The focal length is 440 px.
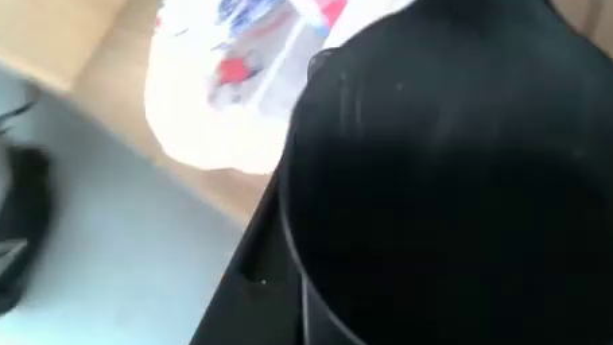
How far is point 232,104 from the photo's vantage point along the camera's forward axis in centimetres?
50.6

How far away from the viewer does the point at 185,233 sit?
133.5 cm

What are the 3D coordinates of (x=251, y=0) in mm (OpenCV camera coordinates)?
(-65, -205, 527)

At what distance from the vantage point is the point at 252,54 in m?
0.522

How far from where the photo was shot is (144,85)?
599mm

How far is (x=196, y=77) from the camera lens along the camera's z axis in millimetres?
523

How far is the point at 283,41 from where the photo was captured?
506 mm

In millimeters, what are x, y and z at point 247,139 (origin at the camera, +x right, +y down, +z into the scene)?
(-53, -30, 404)

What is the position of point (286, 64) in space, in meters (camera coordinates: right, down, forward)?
(-0.022, -0.121, 0.490)

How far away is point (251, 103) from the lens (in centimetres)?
49.4

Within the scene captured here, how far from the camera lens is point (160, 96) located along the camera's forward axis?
492 mm

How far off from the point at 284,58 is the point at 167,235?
1002mm

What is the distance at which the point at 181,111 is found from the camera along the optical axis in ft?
1.615
